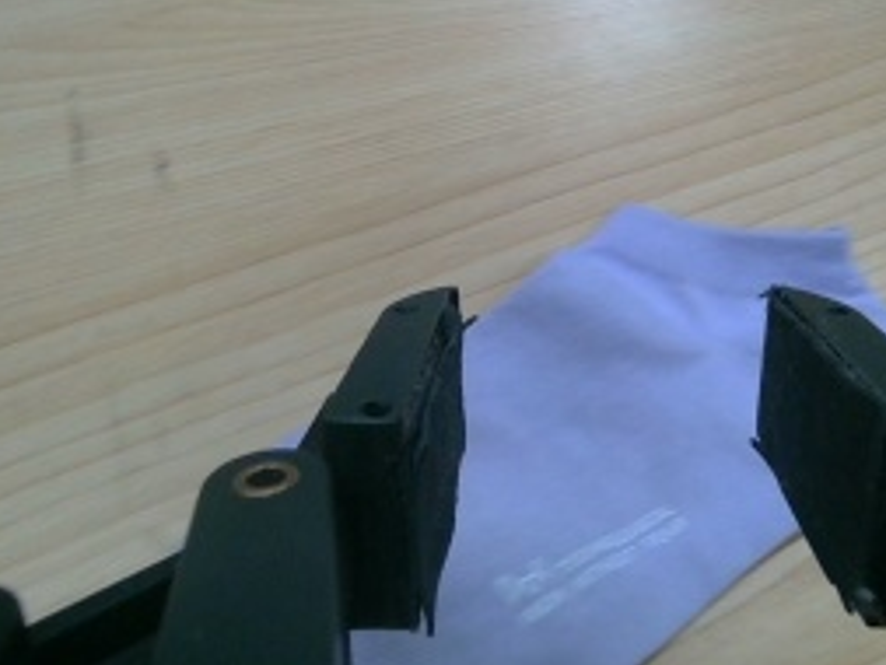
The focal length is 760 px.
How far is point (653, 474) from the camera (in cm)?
16.8
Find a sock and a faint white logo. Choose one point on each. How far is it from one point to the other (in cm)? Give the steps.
Sock: at (621, 502), depth: about 16.5 cm
Faint white logo: at (537, 589), depth: about 15.3 cm
Gap across the image: about 2.3 cm
Depth gap = 16.5 - 15.3 = 1.2 cm
Straight-line distance = sqrt(gap across the image^2 + depth gap^2) = sqrt(2.3^2 + 1.2^2) = 2.6 cm
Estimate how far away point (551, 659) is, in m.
0.15
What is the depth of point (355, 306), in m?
0.19
